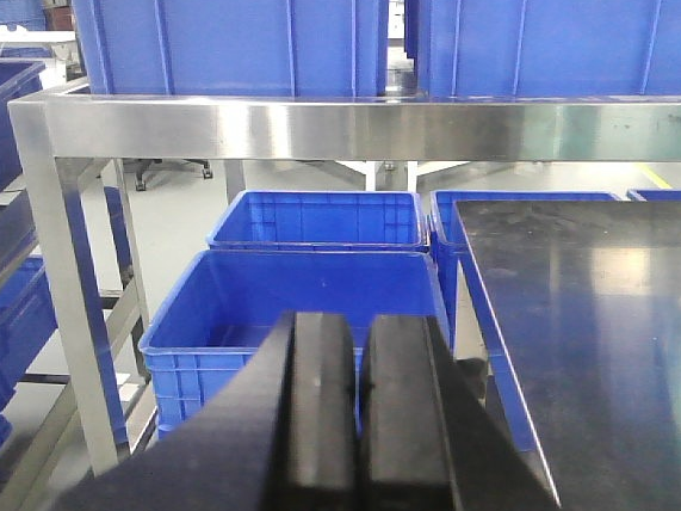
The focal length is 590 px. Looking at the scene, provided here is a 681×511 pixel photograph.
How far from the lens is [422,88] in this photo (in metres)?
0.670

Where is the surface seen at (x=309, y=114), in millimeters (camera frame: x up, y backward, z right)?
(141, -580, -31)

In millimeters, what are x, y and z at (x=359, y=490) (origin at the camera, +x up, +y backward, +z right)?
(-33, -84, 3)

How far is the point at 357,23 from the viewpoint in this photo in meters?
0.590

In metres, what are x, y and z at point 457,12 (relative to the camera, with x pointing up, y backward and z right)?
(0.248, -0.592, 0.119)

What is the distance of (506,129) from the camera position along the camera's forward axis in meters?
0.579

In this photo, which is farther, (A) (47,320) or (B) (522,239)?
(A) (47,320)

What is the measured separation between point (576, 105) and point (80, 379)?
2.119 ft

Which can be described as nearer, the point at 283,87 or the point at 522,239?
the point at 522,239

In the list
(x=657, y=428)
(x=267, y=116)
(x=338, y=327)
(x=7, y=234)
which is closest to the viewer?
(x=338, y=327)

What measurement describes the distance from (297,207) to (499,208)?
836 mm

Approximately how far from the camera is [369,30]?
594mm

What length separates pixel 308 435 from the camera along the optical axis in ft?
0.286

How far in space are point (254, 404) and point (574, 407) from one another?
0.965 feet

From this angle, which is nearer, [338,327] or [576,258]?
[338,327]

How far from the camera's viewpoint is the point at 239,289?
3.582ft

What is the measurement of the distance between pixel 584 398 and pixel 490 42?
0.403 metres

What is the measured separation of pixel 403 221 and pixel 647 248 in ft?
3.063

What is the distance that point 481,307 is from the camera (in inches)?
17.66

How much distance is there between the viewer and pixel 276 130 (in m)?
0.588

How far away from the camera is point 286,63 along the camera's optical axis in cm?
61.3

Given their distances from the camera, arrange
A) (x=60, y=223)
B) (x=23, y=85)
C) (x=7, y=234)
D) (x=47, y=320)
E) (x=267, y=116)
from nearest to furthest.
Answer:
(x=267, y=116) < (x=60, y=223) < (x=7, y=234) < (x=23, y=85) < (x=47, y=320)

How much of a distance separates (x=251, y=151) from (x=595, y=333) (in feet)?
1.203
